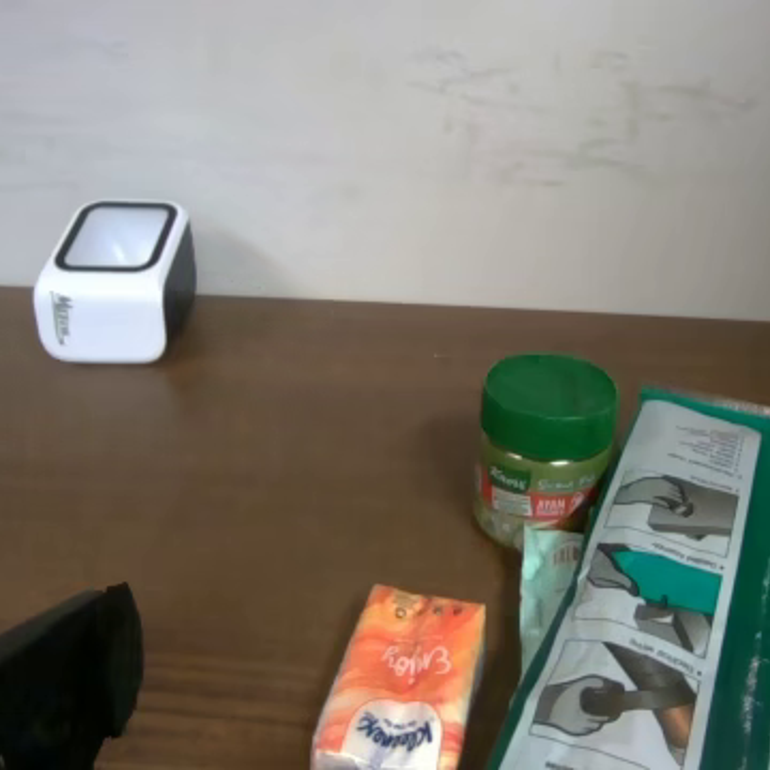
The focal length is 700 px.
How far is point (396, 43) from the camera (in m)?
0.53
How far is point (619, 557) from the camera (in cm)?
27.9
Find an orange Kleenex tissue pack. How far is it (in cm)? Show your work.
Pixel: (392, 724)
Opposite edges: (339, 675), (470, 700)
Apparent size = √((470 − 339)² + (700 − 675)²) = 133 px
Actual size ≈ 4.8 cm
Depth = focal length × actual size / apparent size = 700 × 4.8 / 133 = 25.3 cm
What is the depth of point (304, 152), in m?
0.57
